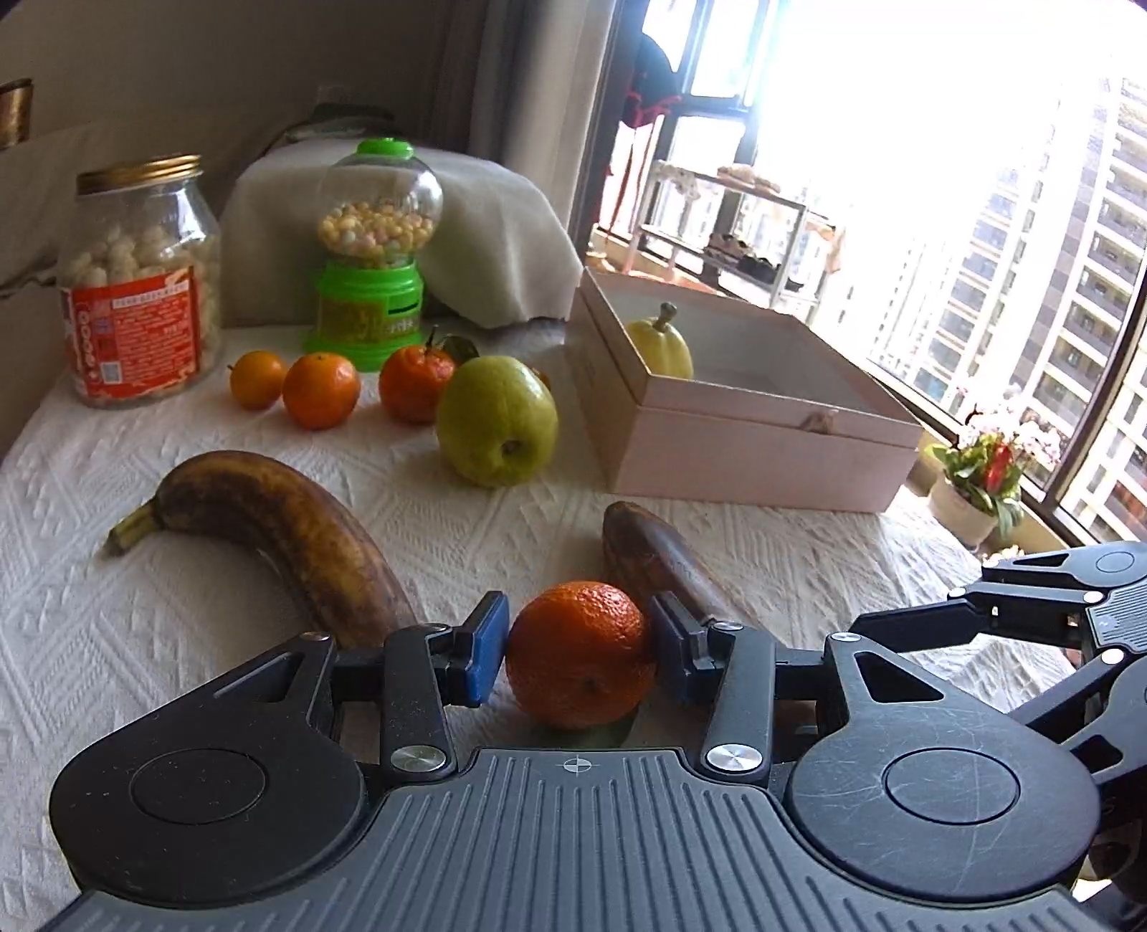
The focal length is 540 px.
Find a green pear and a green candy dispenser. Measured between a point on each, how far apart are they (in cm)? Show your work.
Green pear: at (498, 420), depth ≈ 22.5 cm
Green candy dispenser: at (373, 262), depth ≈ 29.9 cm
Offset in the image plane ≈ 14.3 cm
Depth offset = 29.9 - 22.5 = 7.4 cm
Distance = √(offset in the image plane² + depth offset²) = √(14.3² + 7.4²) = 16.1 cm
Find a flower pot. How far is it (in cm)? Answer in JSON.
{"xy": [980, 477], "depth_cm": 127.5}
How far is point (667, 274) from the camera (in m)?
2.706
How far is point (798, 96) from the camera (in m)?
1.960
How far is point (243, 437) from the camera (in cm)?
23.8
